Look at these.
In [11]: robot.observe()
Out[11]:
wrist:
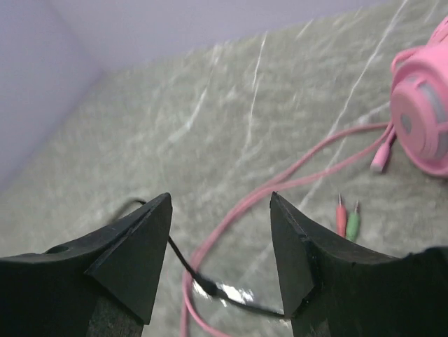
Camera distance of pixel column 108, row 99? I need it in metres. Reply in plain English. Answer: From the viewpoint of this photo, pixel column 108, row 99 is 0.696m away.
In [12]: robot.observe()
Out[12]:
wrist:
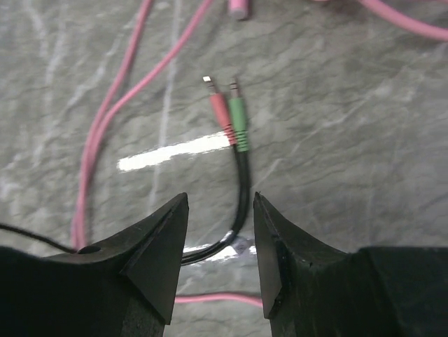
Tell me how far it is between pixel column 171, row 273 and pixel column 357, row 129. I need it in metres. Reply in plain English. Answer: The distance of pixel column 171, row 273 from pixel column 357, row 129 is about 0.132m.
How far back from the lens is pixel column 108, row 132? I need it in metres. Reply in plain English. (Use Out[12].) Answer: Pixel column 108, row 132 sits 0.209m from the camera.
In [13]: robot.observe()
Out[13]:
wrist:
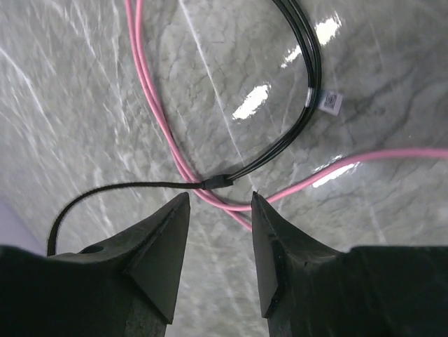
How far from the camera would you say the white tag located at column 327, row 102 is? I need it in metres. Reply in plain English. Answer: The camera depth at the white tag located at column 327, row 102 is 0.147m.
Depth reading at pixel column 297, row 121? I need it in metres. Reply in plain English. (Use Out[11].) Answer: Relative to the camera, pixel column 297, row 121 sits at a depth of 0.357m.
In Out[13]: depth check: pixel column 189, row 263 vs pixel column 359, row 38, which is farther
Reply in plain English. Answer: Of pixel column 189, row 263 and pixel column 359, row 38, the one sitting further away is pixel column 189, row 263.
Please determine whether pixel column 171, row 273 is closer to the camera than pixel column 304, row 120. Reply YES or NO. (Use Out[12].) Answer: YES
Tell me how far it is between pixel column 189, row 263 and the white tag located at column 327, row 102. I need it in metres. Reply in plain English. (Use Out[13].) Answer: From pixel column 189, row 263 to the white tag located at column 327, row 102 it is 0.235m.
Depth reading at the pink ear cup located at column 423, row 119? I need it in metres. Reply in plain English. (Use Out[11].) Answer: The camera's distance to the pink ear cup located at column 423, row 119 comes out to 0.196m.
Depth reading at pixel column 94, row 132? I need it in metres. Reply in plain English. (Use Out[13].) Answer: The distance between the lens and pixel column 94, row 132 is 0.288m.
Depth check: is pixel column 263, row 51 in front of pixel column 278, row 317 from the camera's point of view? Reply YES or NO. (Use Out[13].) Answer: NO
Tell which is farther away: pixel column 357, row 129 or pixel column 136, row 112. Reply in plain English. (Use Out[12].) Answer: Comparing how far pixel column 357, row 129 and pixel column 136, row 112 are from the camera, the farther is pixel column 136, row 112.
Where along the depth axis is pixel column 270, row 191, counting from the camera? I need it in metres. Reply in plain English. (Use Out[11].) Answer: In camera coordinates, pixel column 270, row 191 has a depth of 0.306m.
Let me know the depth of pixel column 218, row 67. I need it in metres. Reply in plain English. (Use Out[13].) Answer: In camera coordinates, pixel column 218, row 67 has a depth of 0.173m.
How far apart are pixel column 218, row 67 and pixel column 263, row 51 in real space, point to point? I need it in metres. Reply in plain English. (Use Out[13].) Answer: In the real scene, pixel column 218, row 67 and pixel column 263, row 51 are separated by 0.033m, point to point.
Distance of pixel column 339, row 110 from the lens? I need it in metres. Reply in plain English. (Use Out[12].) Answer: The range from the camera to pixel column 339, row 110 is 0.167m.
